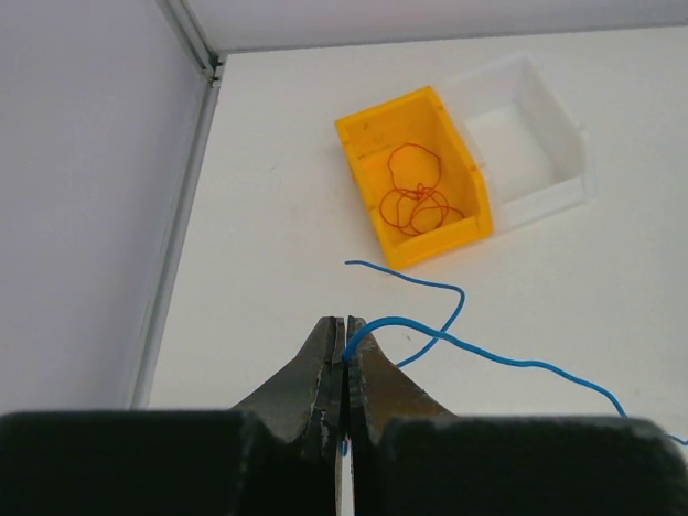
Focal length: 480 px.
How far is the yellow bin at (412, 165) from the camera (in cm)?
53.7
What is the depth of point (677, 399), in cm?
45.0
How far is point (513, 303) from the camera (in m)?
0.518
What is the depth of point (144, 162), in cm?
60.3
